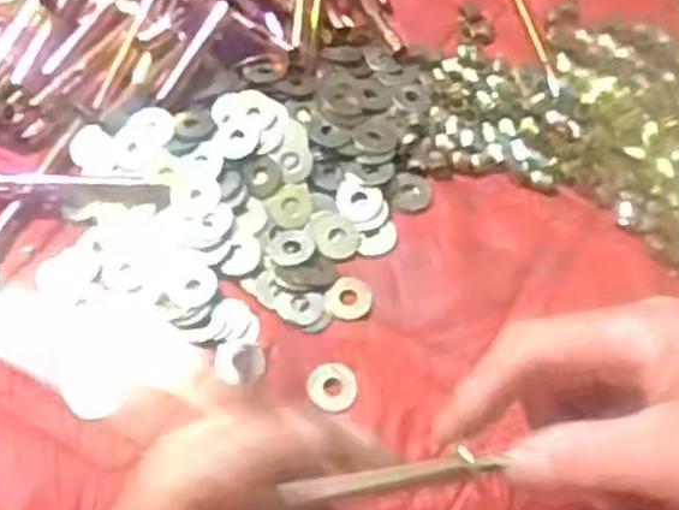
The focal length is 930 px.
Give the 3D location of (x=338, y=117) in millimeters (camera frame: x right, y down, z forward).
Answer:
(-1, -70, 471)

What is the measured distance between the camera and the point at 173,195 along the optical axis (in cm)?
45.0

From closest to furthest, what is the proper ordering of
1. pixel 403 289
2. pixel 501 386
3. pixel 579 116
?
pixel 501 386 → pixel 403 289 → pixel 579 116

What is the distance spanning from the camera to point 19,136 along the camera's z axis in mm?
466

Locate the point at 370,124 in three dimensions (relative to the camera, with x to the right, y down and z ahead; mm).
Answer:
(16, -66, 471)

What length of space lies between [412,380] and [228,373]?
81mm

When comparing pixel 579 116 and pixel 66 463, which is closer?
pixel 66 463

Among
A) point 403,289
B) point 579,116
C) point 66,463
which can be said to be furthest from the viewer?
point 579,116

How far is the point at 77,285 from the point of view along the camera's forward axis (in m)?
0.43

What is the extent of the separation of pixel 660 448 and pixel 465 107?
9.51 inches

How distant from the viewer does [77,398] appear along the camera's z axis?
40.3 cm

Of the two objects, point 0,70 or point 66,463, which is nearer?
point 66,463

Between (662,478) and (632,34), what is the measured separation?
12.39 inches

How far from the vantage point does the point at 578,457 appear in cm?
29.5

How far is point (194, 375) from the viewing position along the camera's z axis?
40.8 centimetres

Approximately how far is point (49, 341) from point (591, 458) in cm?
24.6

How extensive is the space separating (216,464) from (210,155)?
0.644ft

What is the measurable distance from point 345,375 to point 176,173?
0.13 m

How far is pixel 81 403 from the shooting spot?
40.1cm

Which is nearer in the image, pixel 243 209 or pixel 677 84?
pixel 243 209

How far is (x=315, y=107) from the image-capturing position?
1.548 ft

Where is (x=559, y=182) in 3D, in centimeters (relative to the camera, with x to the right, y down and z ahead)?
(11.1, -3.7, 47.0)

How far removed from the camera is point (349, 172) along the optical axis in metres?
0.46
